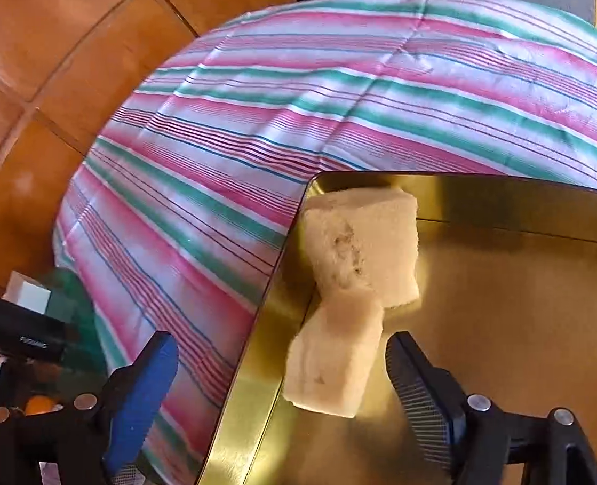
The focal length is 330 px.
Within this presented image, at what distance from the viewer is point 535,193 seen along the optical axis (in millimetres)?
143

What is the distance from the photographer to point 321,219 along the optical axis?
6.54 inches

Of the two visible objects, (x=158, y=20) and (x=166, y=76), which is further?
(x=158, y=20)

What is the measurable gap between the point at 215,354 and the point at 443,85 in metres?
0.295

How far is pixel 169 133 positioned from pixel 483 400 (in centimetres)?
45.1

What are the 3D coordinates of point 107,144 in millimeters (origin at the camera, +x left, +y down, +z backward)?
(344, -179, -503)

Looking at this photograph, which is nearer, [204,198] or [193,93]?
[204,198]

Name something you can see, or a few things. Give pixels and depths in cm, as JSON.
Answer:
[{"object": "tray", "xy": [555, 326], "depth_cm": 14.4}, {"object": "striped cloth", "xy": [288, 112], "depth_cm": 31.2}]

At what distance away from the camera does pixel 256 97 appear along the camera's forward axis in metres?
0.351

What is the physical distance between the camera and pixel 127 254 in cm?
33.0

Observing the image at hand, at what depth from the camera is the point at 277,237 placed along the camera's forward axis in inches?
10.02

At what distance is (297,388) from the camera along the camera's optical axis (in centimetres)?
13.7

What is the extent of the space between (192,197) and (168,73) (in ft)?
1.174

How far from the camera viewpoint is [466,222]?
189 millimetres

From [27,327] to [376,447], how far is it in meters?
0.394

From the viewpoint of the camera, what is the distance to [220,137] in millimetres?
348

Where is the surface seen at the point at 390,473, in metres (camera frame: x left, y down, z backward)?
(-0.055, 0.132, -0.149)

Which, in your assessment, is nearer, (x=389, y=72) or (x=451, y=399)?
(x=451, y=399)
